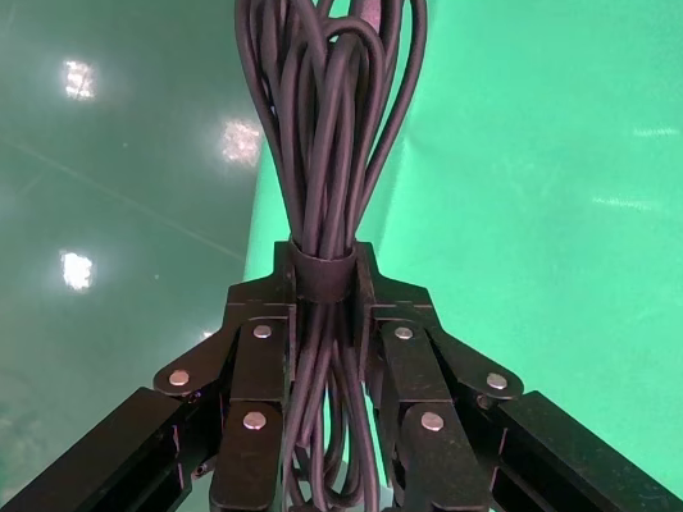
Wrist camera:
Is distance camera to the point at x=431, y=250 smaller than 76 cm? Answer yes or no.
yes
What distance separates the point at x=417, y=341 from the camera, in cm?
12.0 cm
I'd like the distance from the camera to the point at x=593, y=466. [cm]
9.2 cm
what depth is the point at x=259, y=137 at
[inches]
17.0 in
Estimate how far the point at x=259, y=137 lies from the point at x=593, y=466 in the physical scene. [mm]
377 mm
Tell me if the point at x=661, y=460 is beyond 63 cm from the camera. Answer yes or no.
no
